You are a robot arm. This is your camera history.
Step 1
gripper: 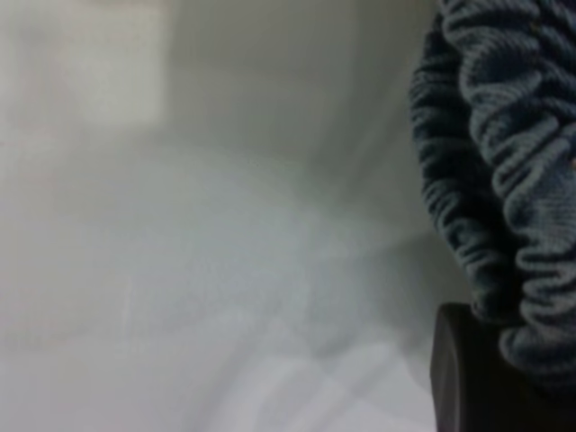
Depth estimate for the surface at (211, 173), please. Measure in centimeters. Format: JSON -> {"result_cm": 13.8}
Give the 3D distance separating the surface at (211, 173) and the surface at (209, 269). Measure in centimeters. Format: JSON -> {"result_cm": 2.7}
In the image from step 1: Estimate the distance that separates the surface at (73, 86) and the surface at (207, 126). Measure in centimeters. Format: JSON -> {"result_cm": 3.0}
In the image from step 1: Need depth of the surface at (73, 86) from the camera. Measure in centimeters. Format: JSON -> {"result_cm": 12.3}
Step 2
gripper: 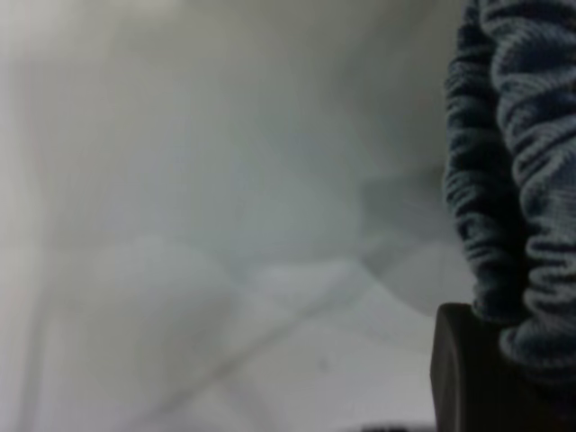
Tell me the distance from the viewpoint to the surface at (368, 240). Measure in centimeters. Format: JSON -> {"result_cm": 18.6}
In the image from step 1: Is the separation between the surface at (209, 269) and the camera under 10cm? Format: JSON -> {"result": false}
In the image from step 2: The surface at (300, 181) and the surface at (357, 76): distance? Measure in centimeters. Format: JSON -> {"result_cm": 3.6}
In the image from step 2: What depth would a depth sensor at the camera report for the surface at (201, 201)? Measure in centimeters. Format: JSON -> {"result_cm": 17.2}
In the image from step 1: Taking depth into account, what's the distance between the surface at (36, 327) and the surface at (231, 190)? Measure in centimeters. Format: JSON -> {"result_cm": 6.3}
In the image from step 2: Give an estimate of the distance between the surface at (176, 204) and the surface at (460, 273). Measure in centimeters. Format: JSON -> {"result_cm": 10.4}
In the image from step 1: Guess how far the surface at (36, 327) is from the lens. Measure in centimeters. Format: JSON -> {"result_cm": 14.5}
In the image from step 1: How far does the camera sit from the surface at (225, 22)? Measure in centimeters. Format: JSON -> {"result_cm": 12.4}
